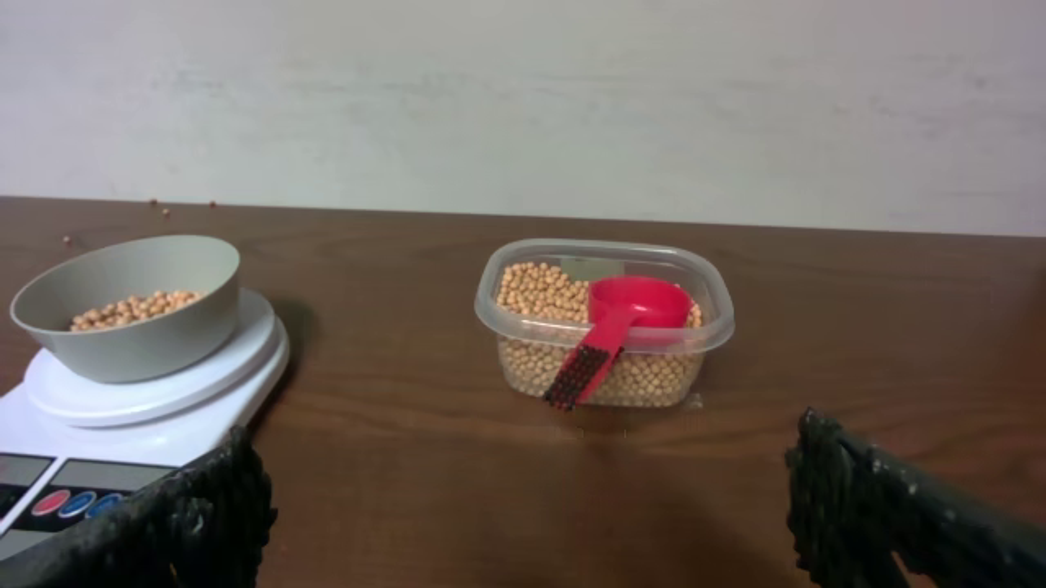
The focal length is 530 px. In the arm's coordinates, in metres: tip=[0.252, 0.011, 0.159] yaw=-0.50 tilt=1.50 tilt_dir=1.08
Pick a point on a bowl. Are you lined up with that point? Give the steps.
Bowl: pixel (143, 350)
Spot straight below the gripper: below the image
Gap right in the image ~ -0.208 m
Gap up in the image ~ 0.169 m
Image right, in the arm's axes = (cos(yaw), sin(yaw)) = (cos(-0.50), sin(-0.50)) = (0.878, -0.479)
Image up, in the arm's axes = (-sin(yaw), cos(yaw)) = (0.479, 0.878)
Move = gap right * image right + gap up * image up = -0.208 * (0.878, -0.479) + 0.169 * (0.479, 0.878) = (-0.102, 0.248) m
Goal = tip + move = (0.252, 0.011) + (-0.102, 0.248) = (0.150, 0.259) m
Length of the move = sqrt((-0.102)**2 + 0.248**2) = 0.268 m
Lined up (within 0.02 m)? 0.268 >= 0.02, so no
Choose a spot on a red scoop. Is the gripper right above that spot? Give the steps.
Red scoop: pixel (615, 294)
Spot straight below the gripper: below the image
Gap right in the image ~ 0.063 m
Gap up in the image ~ 0.251 m
Image right, in the arm's axes = (cos(yaw), sin(yaw)) = (cos(-0.50), sin(-0.50)) = (0.878, -0.479)
Image up, in the arm's axes = (-sin(yaw), cos(yaw)) = (0.479, 0.878)
Move = gap right * image right + gap up * image up = 0.063 * (0.878, -0.479) + 0.251 * (0.479, 0.878) = (0.176, 0.190) m
Goal = tip + move = (0.252, 0.011) + (0.176, 0.190) = (0.428, 0.201) m
Length of the move = sqrt(0.176**2 + 0.190**2) = 0.259 m
Lined up (within 0.02 m)? 0.259 >= 0.02, so no
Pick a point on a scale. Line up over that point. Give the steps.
Scale: pixel (95, 438)
Spot straight below the gripper: below the image
Gap right in the image ~ -0.236 m
Gap up in the image ~ 0.148 m
Image right, in the arm's axes = (cos(yaw), sin(yaw)) = (cos(-0.50), sin(-0.50)) = (0.878, -0.479)
Image up, in the arm's axes = (-sin(yaw), cos(yaw)) = (0.479, 0.878)
Move = gap right * image right + gap up * image up = -0.236 * (0.878, -0.479) + 0.148 * (0.479, 0.878) = (-0.136, 0.243) m
Goal = tip + move = (0.252, 0.011) + (-0.136, 0.243) = (0.116, 0.254) m
Length of the move = sqrt((-0.136)**2 + 0.243**2) = 0.278 m
Already lined up (within 0.02 m)? 0.278 >= 0.02, so no
